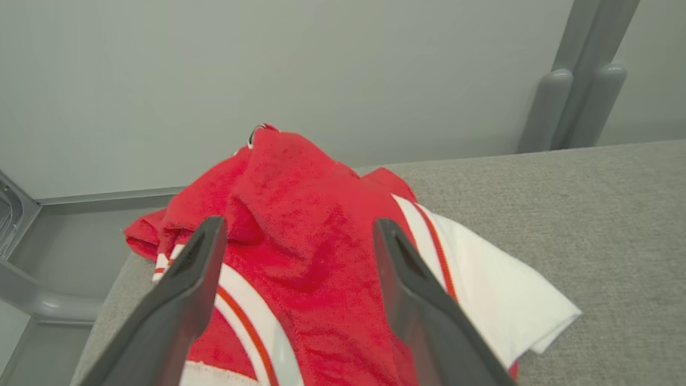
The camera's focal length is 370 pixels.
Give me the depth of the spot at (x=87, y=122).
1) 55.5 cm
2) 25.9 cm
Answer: 1)
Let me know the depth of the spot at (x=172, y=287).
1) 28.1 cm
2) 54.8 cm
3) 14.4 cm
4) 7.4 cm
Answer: 4)
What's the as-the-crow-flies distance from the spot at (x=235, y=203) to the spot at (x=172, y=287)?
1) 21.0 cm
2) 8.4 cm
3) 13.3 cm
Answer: 2)
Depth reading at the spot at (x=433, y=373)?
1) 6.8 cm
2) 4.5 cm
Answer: 1)
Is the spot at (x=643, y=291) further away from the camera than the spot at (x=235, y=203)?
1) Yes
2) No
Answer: 1)
